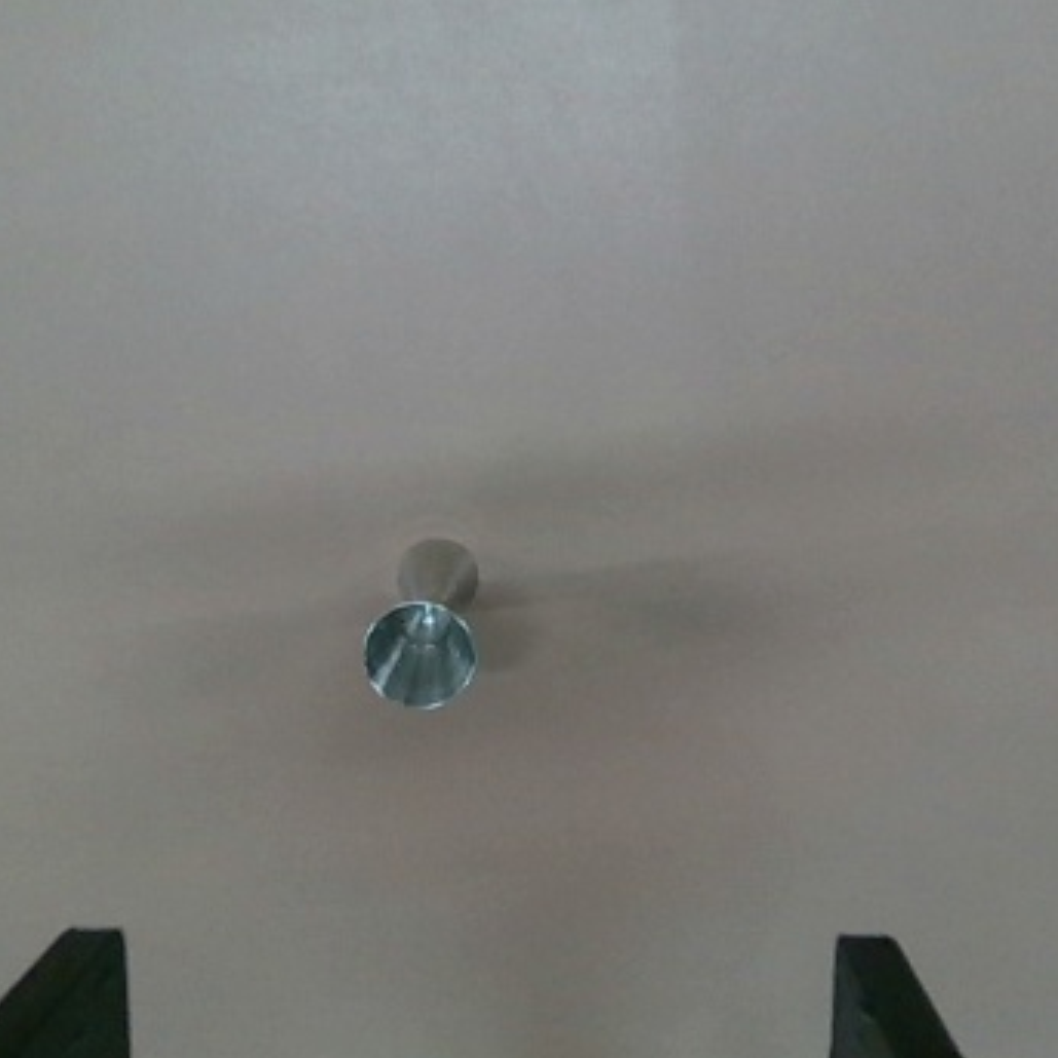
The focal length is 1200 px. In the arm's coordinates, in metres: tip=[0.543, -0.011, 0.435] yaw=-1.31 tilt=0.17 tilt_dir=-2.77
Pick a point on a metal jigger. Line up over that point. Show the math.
Metal jigger: pixel (421, 649)
Going straight down, the gripper lands at: (523, 397)
Offset right in the picture ~ -0.044 m
Offset up in the picture ~ -0.089 m
Picture right, in the arm's axes = (cos(yaw), sin(yaw)) = (cos(-1.31), sin(-1.31)) = (0.258, -0.966)
Picture up, in the arm's axes = (-sin(yaw), cos(yaw)) = (0.966, 0.258)
Move = offset right * picture right + offset up * picture up = -0.044 * (0.258, -0.966) + (-0.089) * (0.966, 0.258) = (-0.097, 0.020) m
Goal = tip + move = (0.543, -0.011) + (-0.097, 0.020) = (0.446, 0.009) m
Distance to move = sqrt((-0.097)**2 + 0.020**2) = 0.099 m
Lined up to begin with (within 0.02 m)? 0.099 >= 0.02, so no
